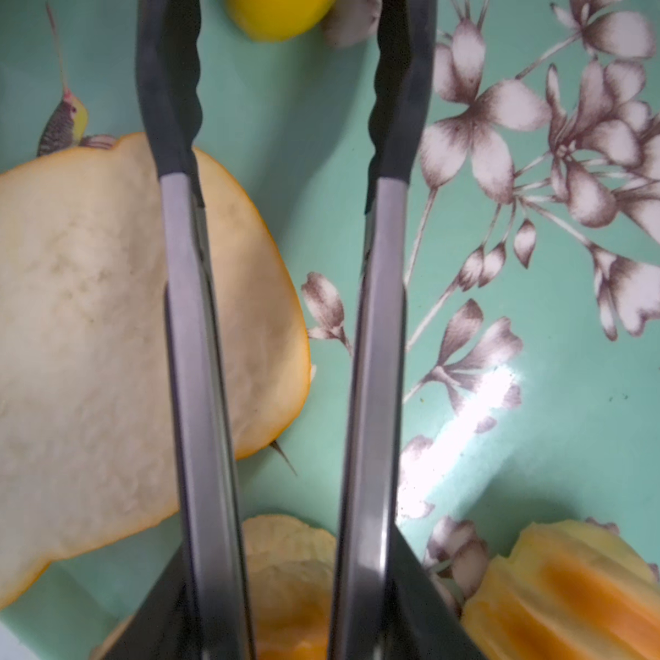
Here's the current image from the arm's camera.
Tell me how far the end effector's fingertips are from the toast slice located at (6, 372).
3.7 inches
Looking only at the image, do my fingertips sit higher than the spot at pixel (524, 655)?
yes
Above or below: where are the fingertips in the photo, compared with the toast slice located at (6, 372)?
below
